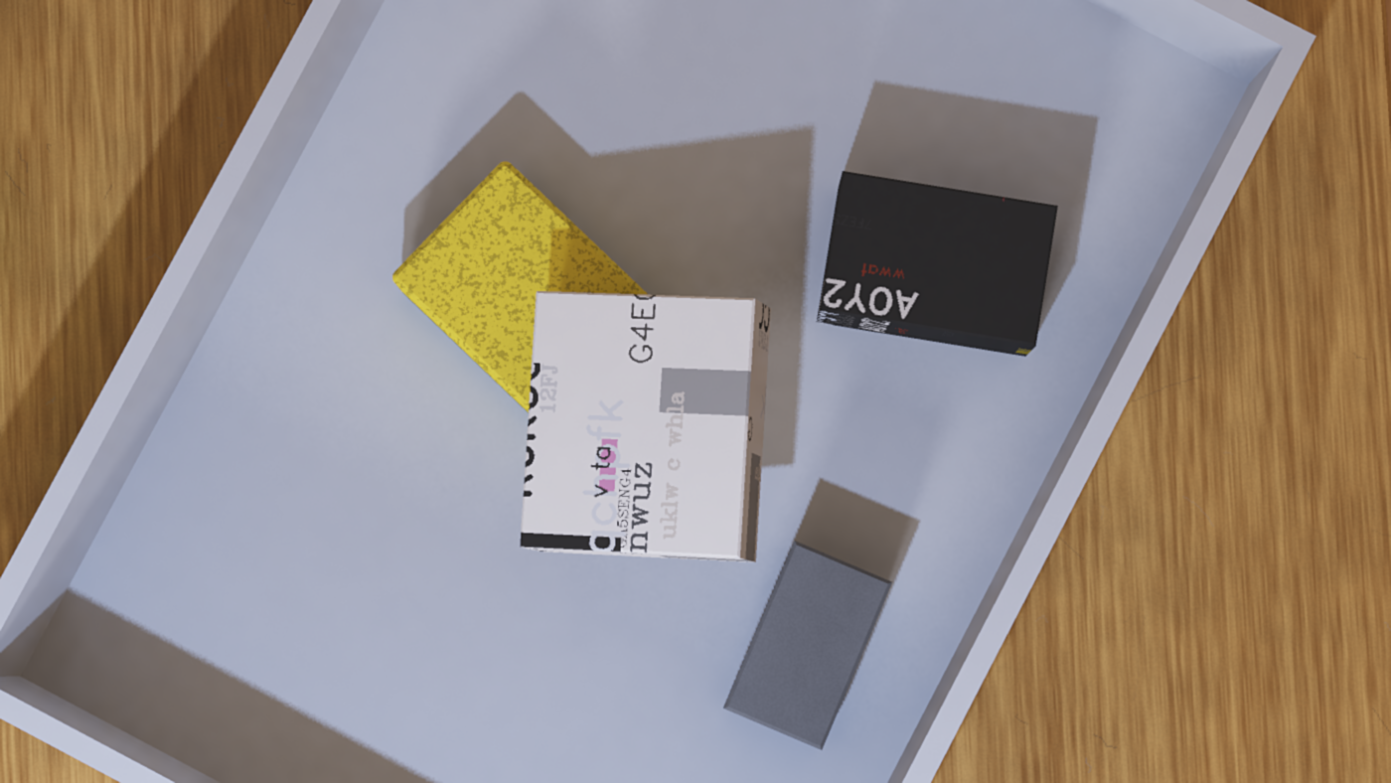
i need the depth for the box at pixel (937,263)
Report lengths in inches. Round it.
45
Judge whether the block at pixel (808,645) lies more than 20 inches away from the camera.
yes
How far off is the point at (1121,311) from whoever took this picture in inches? Round it.
47
Please tell me the depth of the point at (1040,147) as seen from the camera. Report lengths in inches. Round it.
47
Tell me how far into the scene the point at (226,776) sits, measured from the camera. Report lengths in inches. Round it.
46
what depth is the point at (275,97) at
Report lengths in inches. Round it.
44
What's the distance from my viewpoint to the point at (752,48) in inches? Round it.
47
